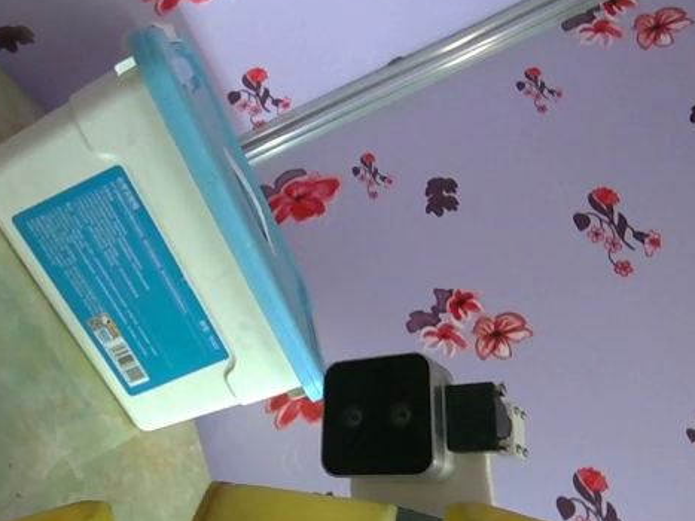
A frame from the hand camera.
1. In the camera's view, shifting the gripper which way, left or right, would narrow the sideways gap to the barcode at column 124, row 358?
left
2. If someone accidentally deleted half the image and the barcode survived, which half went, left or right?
right
